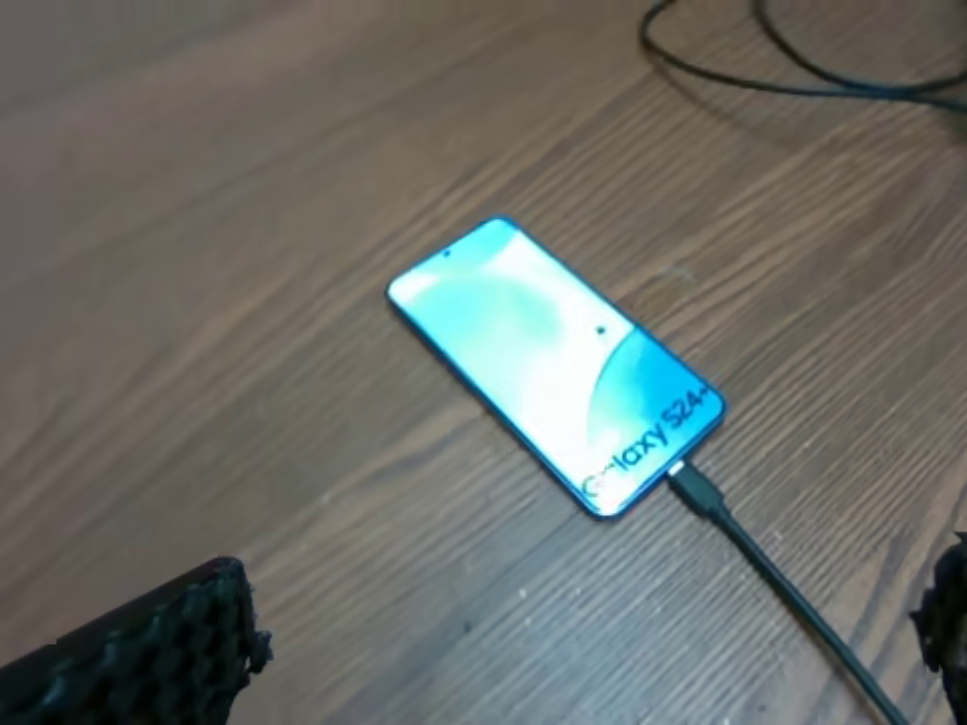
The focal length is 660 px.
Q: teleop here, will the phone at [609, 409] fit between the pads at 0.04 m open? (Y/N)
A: N
